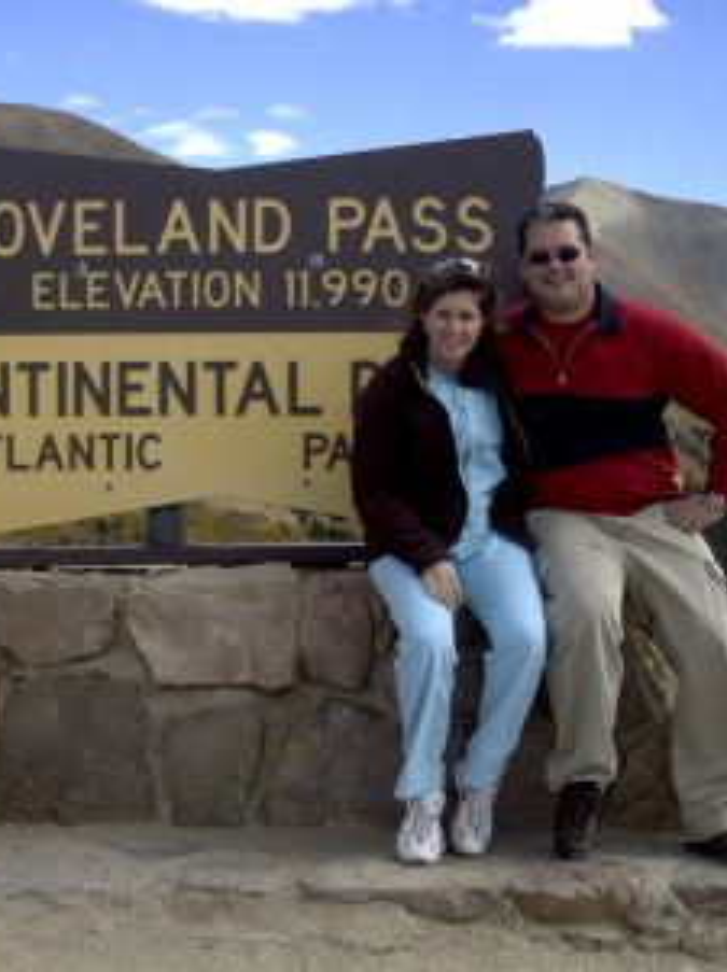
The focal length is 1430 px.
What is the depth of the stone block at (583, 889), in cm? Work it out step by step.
Endpoints: (506, 893), (641, 888)
True size ≈ 27.8 cm
Size in the image = √((641 - 506)² + (893 - 888)²) = 135 px
Distance = focal length · true size / size in the image = 1430 · 27.8 / 135 = 294.5 cm
